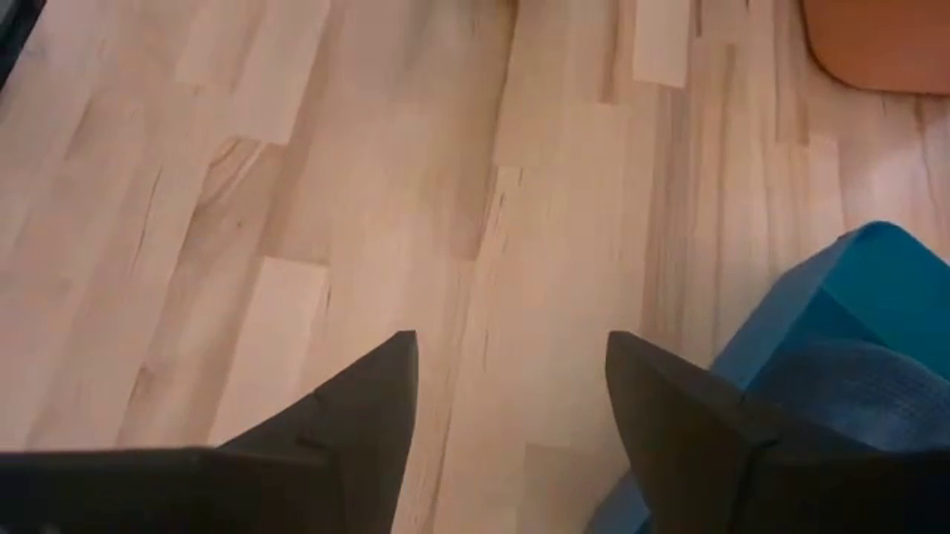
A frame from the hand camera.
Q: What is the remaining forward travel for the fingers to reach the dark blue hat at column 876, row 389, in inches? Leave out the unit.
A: 4.6
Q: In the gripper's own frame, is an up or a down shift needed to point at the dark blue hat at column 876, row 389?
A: down
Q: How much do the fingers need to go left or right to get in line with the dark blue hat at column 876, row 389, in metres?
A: 0.202 to the right
